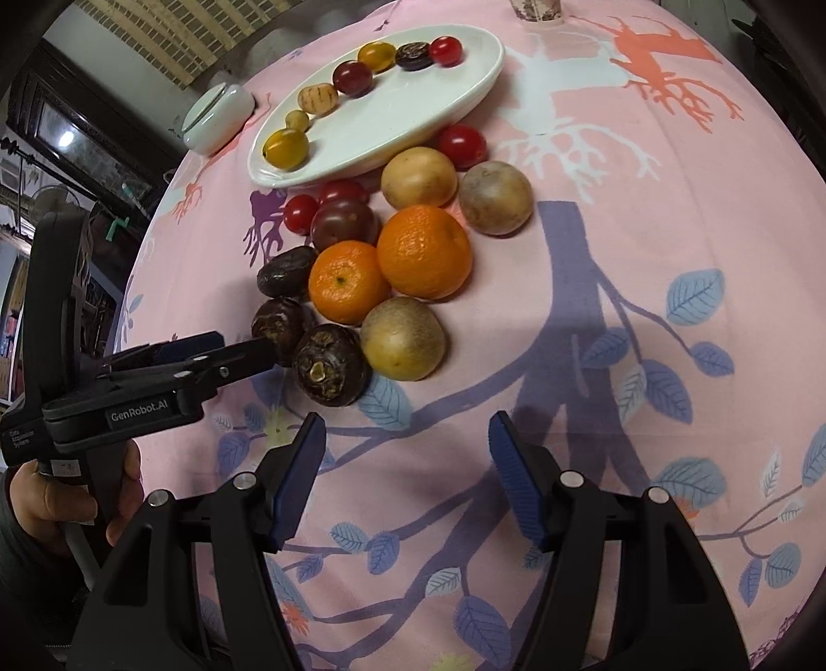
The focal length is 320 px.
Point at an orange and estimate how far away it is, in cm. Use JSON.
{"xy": [426, 255], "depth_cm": 13.7}
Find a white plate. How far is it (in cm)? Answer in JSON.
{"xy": [406, 108], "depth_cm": 21.6}
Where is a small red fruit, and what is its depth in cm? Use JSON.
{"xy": [299, 210], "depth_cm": 20.4}
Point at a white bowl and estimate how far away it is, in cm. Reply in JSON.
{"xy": [219, 115], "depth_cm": 33.7}
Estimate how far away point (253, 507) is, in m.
0.07
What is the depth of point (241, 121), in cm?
37.1
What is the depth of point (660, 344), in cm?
11.4
